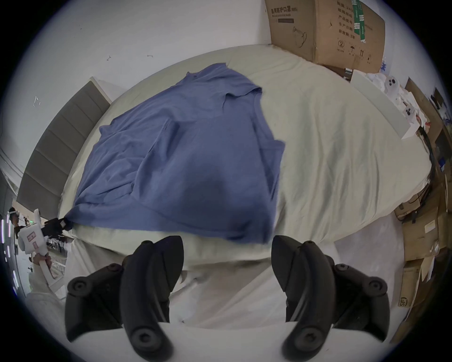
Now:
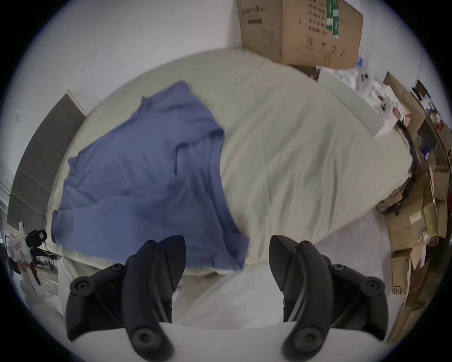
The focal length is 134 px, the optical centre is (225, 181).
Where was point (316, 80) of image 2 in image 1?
[348, 81]
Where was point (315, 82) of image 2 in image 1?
[348, 83]
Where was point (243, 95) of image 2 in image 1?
[288, 87]
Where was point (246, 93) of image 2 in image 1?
[291, 85]
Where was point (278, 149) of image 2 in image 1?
[330, 137]
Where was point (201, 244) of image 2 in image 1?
[264, 225]
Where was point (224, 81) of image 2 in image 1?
[266, 72]
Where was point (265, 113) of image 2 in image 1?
[313, 104]
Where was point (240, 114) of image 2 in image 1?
[290, 103]
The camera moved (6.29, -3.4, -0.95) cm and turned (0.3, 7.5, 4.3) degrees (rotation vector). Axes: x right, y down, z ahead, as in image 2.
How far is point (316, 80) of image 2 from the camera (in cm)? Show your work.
Same point in image 1: (348, 81)
Lens distortion: too large to triangulate
Depth by eye ≈ 32.8 cm
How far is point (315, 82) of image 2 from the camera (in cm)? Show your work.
Same point in image 1: (348, 83)
Lens distortion: too large to triangulate
Depth by eye ≈ 32.1 cm
